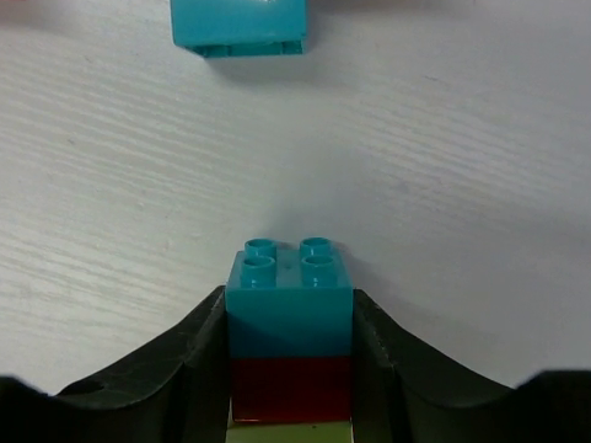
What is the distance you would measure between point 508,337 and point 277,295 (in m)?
0.089

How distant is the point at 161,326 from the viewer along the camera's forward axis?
0.535 feet

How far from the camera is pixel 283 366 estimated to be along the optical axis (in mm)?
122

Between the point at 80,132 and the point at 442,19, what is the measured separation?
0.373 ft

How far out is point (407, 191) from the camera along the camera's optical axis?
0.150 m

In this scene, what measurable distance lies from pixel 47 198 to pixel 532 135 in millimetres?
153

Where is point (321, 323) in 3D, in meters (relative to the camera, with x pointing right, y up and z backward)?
(0.006, -0.025, -0.118)

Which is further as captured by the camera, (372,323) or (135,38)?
(135,38)

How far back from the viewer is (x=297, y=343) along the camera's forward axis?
0.120 meters

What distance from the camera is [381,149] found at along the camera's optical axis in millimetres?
148

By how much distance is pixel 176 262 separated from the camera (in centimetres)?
15.8

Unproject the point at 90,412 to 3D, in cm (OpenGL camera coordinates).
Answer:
(-1.9, -1.8, -4.4)

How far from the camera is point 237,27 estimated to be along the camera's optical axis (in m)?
0.113

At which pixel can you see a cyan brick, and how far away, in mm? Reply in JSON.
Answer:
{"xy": [238, 6], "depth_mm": 112}

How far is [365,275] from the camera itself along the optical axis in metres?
0.157

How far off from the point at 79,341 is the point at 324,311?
97 mm

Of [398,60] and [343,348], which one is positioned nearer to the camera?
[343,348]

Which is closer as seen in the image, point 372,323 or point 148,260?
point 372,323
